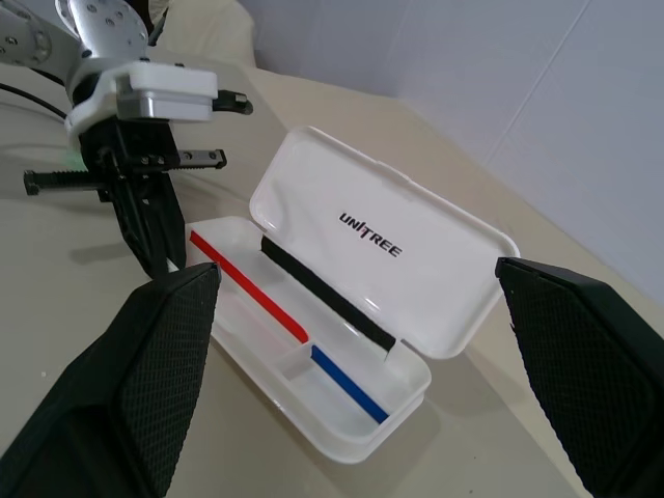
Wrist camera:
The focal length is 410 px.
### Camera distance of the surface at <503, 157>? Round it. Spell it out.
Twenty-nine inches

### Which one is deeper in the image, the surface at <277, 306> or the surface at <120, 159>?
The surface at <277, 306>

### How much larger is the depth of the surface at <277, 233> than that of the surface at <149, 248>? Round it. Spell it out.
Three inches

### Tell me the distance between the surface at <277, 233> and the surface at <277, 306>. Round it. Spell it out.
Three inches

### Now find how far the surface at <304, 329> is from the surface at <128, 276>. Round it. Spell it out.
Five inches

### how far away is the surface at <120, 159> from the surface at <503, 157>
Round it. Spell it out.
Twenty-seven inches

